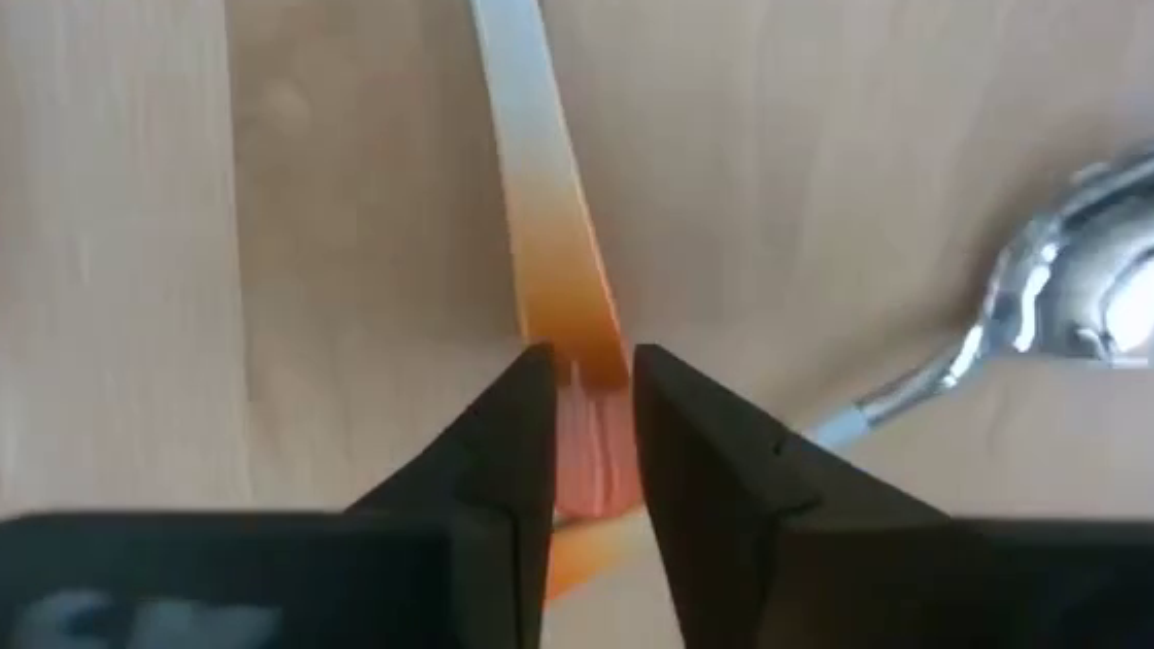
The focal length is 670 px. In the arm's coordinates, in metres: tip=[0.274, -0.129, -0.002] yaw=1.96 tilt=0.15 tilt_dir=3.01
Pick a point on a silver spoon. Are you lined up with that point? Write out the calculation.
Silver spoon: at (1037, 308)
Spot straight below the gripper: (574, 369)
Offset right in the image ~ 0.079 m
Offset up in the image ~ 0.012 m
Image right, in the arm's axes = (cos(yaw), sin(yaw)) = (cos(1.96), sin(1.96)) = (-0.379, 0.925)
Image up, in the arm's axes = (-sin(yaw), cos(yaw)) = (-0.925, -0.379)
Move = offset right * image right + offset up * image up = 0.079 * (-0.379, 0.925) + 0.012 * (-0.925, -0.379) = (-0.041, 0.069) m
New position = tip + move = (0.274, -0.129) + (-0.041, 0.069) = (0.233, -0.060) m
Distance to move = sqrt((-0.041)**2 + 0.069**2) = 0.080 m
Lined up (within 0.02 m)? 0.080 >= 0.02, so no
